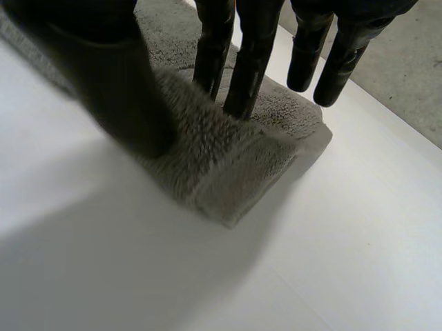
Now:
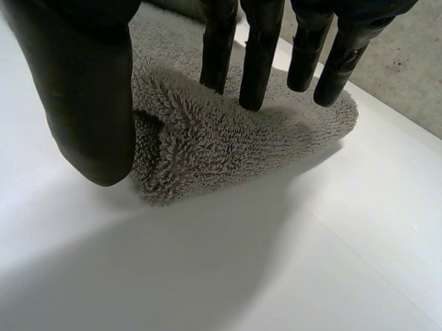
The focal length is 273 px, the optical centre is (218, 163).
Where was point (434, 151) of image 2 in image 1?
[356, 102]
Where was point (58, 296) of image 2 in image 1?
out of view
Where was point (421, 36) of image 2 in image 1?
out of view
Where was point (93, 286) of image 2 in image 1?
out of view
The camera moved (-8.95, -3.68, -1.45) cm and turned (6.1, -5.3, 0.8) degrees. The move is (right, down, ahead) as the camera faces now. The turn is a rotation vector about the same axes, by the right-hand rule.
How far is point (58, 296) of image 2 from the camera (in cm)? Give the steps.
In image 1: out of view, so can't triangulate
Estimated depth ≈ 14.8 cm
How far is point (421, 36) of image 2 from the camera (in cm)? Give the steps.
In image 1: out of view, so can't triangulate
Estimated depth ≈ 52.3 cm
